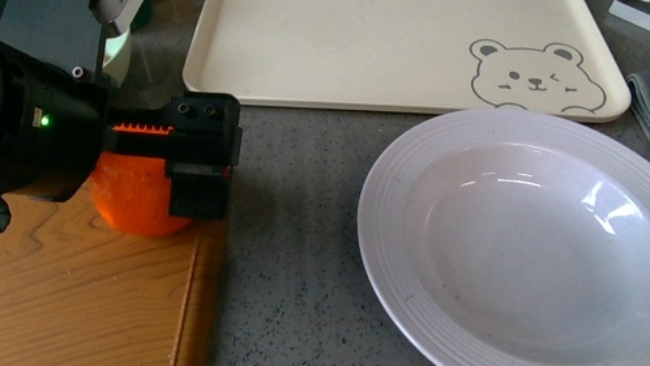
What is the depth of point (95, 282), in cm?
31.1
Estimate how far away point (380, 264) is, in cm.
30.2
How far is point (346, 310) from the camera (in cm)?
31.9
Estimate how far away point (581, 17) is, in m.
0.521
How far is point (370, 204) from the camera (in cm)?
32.8
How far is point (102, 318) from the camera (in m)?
0.294
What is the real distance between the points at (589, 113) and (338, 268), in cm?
27.2
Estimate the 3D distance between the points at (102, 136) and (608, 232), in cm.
32.5
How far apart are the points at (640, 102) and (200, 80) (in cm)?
38.3
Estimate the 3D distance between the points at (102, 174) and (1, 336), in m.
0.107
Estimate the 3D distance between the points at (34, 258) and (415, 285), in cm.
23.7
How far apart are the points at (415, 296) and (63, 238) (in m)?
0.227
